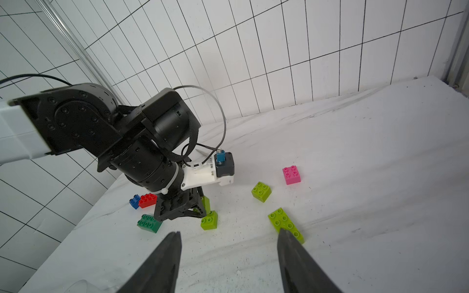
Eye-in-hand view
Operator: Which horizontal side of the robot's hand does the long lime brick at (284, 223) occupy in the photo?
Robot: right
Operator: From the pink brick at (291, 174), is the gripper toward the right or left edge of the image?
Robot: left
